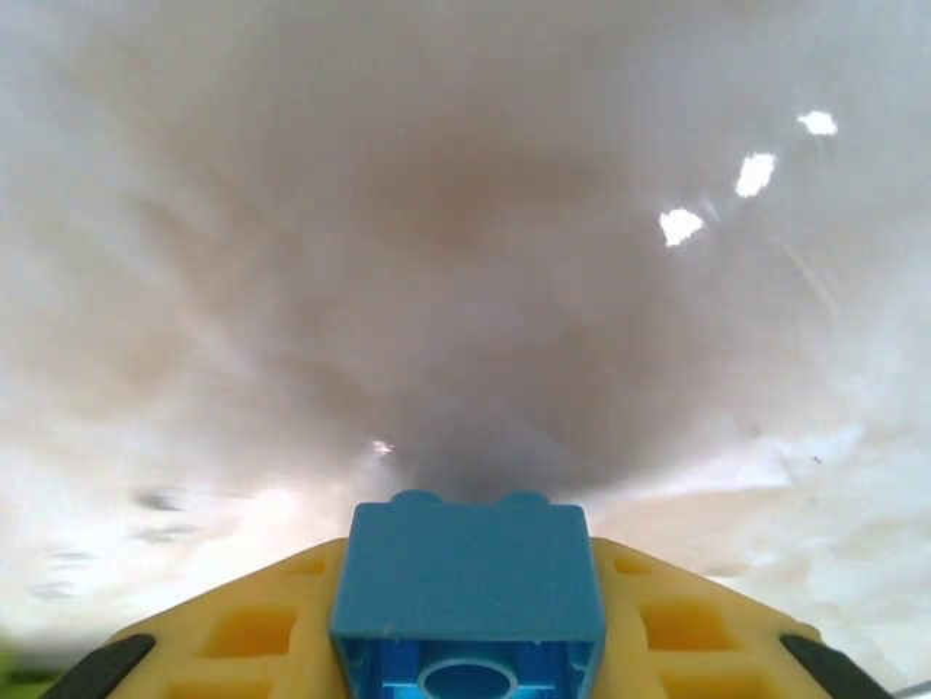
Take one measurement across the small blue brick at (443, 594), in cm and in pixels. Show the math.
Real size ≈ 3.2 cm
Endpoints: (338, 594), (598, 594)
Size in the image = 598 - 338 = 260 px
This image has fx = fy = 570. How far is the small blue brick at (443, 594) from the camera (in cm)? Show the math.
Distance = focal length · real size / size in the image = 570 · 3.2 / 260 = 7.0 cm
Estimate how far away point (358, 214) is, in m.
0.081
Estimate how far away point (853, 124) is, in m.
0.071
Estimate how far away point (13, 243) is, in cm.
8.6
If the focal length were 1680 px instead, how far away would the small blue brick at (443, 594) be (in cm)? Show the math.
Distance = focal length · real size / size in the image = 1680 · 3.2 / 260 = 20.7 cm
